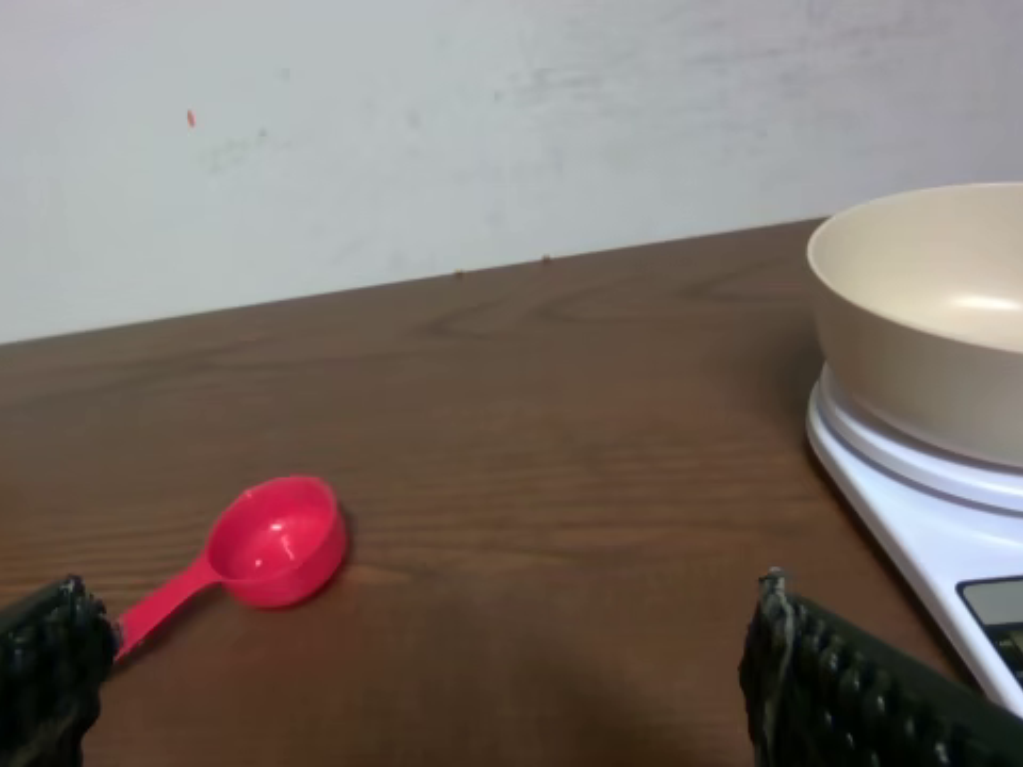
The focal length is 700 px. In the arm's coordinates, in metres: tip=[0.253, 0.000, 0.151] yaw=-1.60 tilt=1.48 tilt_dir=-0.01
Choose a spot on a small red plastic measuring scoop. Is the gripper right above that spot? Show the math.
Small red plastic measuring scoop: pixel (258, 544)
Where the gripper would land: below the picture
Gap right in the picture ≈ -0.111 m
Gap up in the picture ≈ 0.184 m
Picture right, in the arm's axes = (cos(yaw), sin(yaw)) = (cos(-1.60), sin(-1.60)) = (-0.029, -1.000)
Picture up, in the arm's axes = (-sin(yaw), cos(yaw)) = (1.000, -0.029)
Move = gap right × picture right + gap up × picture up = -0.111 × (-0.029, -1.000) + 0.184 × (1.000, -0.029) = (0.187, 0.106) m
Goal = tip + move = (0.253, 0.000) + (0.187, 0.106) = (0.440, 0.106) m
Distance to move = √(0.187² + 0.106²) = 0.215 m
Lined up (within 0.02 m)? 0.215 ≥ 0.02, so no
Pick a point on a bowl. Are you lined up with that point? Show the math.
Bowl: pixel (960, 269)
Where the gripper would land: below the picture
Gap right in the picture ≈ 0.252 m
Gap up in the picture ≈ 0.260 m
Picture right, in the arm's axes = (cos(yaw), sin(yaw)) = (cos(-1.60), sin(-1.60)) = (-0.029, -1.000)
Picture up, in the arm's axes = (-sin(yaw), cos(yaw)) = (1.000, -0.029)
Move = gap right × picture right + gap up × picture up = 0.252 × (-0.029, -1.000) + 0.260 × (1.000, -0.029) = (0.253, -0.260) m
Goal = tip + move = (0.253, 0.000) + (0.253, -0.260) = (0.506, -0.260) m
Distance to move = √(0.253² + (-0.260)²) = 0.363 m
Lined up (within 0.02 m)? 0.363 ≥ 0.02, so no
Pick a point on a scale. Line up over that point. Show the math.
Scale: pixel (992, 531)
Where the gripper would land: below the picture
Gap right in the picture ≈ 0.191 m
Gap up in the picture ≈ 0.129 m
Picture right, in the arm's axes = (cos(yaw), sin(yaw)) = (cos(-1.60), sin(-1.60)) = (-0.029, -1.000)
Picture up, in the arm's axes = (-sin(yaw), cos(yaw)) = (1.000, -0.029)
Move = gap right × picture right + gap up × picture up = 0.191 × (-0.029, -1.000) + 0.129 × (1.000, -0.029) = (0.123, -0.195) m
Goal = tip + move = (0.253, 0.000) + (0.123, -0.195) = (0.376, -0.195) m
Distance to move = √(0.123² + (-0.195)²) = 0.231 m
Lined up already (within 0.02 m)? 0.231 ≥ 0.02, so no
